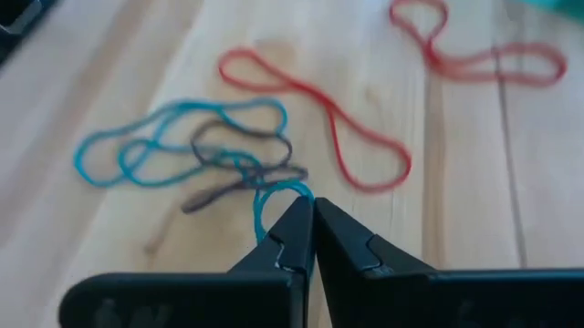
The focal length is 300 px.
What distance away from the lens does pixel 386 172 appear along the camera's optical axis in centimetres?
16.3

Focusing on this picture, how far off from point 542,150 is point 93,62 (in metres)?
0.304

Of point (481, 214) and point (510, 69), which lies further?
point (510, 69)

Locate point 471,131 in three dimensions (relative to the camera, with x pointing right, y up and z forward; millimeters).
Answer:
(104, 18, 169)

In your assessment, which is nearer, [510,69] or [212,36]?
[510,69]

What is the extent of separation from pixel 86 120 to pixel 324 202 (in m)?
0.185

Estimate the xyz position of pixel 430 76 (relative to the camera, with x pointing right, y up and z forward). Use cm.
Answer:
(9.0, 5.5, 19.0)

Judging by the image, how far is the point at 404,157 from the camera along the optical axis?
16.6 centimetres

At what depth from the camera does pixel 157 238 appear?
0.158 metres

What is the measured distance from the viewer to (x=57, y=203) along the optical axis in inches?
6.79

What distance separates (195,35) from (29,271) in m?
0.185

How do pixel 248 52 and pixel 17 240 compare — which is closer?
pixel 17 240

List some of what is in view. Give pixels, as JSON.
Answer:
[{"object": "blue band", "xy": [263, 199]}]

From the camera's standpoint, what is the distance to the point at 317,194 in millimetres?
160

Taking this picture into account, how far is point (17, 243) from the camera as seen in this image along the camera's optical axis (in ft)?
0.536

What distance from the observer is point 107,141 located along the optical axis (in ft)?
0.623

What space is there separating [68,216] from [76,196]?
12 millimetres

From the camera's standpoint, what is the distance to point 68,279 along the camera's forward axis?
152mm
